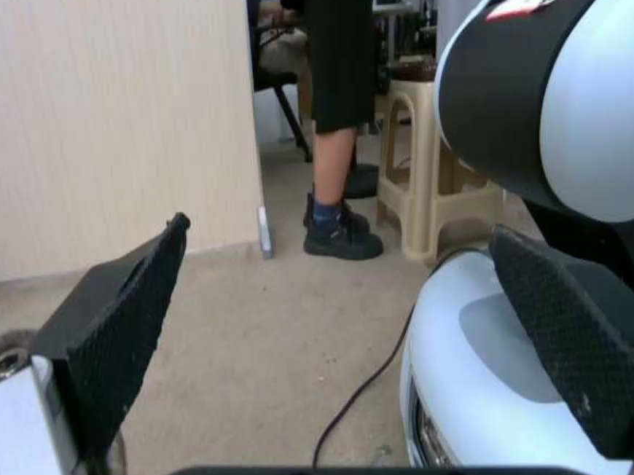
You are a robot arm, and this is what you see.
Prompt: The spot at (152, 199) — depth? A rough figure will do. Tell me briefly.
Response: The scene depth at the spot at (152, 199) is 121 cm.

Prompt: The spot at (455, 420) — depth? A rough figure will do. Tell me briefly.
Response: The scene depth at the spot at (455, 420) is 40 cm.

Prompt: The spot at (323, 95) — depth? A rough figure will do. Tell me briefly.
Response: The scene depth at the spot at (323, 95) is 108 cm.

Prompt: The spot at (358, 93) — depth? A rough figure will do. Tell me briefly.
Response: The scene depth at the spot at (358, 93) is 108 cm.

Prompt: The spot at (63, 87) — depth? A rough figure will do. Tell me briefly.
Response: The scene depth at the spot at (63, 87) is 109 cm.

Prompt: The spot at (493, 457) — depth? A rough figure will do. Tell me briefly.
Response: The scene depth at the spot at (493, 457) is 35 cm.

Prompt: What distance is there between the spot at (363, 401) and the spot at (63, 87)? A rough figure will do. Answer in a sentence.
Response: The vector from the spot at (363, 401) to the spot at (63, 87) has a length of 113 cm.

